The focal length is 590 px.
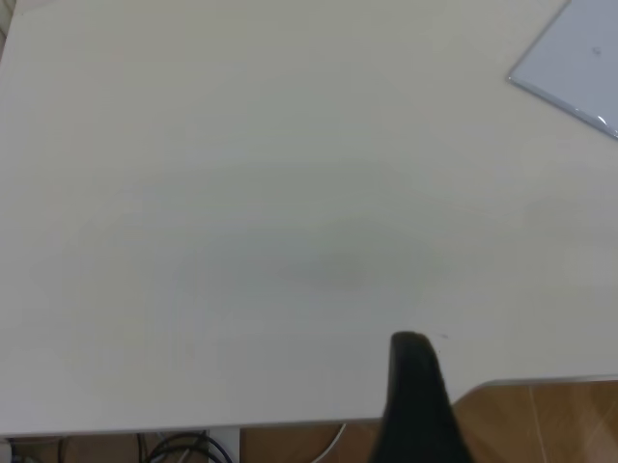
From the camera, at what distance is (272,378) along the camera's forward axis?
45.6 cm

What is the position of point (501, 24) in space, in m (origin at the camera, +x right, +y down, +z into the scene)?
(0.190, -0.219, 0.609)

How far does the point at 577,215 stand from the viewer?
0.516 meters

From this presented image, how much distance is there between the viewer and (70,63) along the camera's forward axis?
0.592m

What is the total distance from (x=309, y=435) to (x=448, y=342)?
0.816m

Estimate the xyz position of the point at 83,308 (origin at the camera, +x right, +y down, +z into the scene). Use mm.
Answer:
(-187, 56, 481)

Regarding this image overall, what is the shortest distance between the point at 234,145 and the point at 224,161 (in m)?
0.020

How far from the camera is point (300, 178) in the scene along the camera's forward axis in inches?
21.01

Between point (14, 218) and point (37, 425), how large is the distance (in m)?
0.182

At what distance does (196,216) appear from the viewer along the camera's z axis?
517 mm

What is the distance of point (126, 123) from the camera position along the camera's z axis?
560mm

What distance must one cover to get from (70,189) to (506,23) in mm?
456

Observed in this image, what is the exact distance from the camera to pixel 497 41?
1.967 ft

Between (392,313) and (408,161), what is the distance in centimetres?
14.8

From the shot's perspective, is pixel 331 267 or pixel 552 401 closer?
pixel 331 267

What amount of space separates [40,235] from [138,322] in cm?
12.2

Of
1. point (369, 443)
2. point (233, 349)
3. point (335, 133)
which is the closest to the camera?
point (233, 349)

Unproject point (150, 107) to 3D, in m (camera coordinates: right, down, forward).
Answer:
(-0.158, -0.125, 0.568)

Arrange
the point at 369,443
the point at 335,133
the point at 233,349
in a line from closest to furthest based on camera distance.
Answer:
the point at 233,349
the point at 335,133
the point at 369,443

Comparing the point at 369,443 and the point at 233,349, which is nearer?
the point at 233,349

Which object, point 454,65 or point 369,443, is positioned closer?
point 454,65

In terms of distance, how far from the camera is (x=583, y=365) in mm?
460

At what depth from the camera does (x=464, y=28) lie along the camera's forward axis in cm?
60.7
